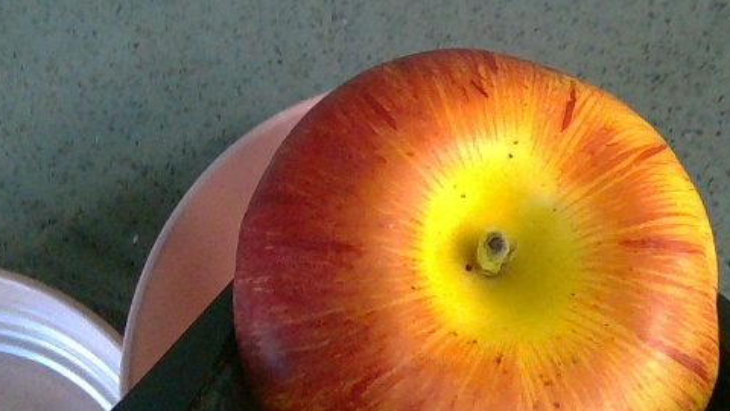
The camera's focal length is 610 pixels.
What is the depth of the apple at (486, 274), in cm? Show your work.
Real size ≈ 6.1 cm
Opposite edges: (234, 274), (717, 274)
Apparent size = 717 - 234 = 483 px
Depth = focal length * real size / apparent size = 610 * 6.1 / 483 = 7.7 cm
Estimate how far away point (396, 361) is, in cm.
6.9
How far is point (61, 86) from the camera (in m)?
0.23
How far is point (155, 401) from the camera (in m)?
0.07
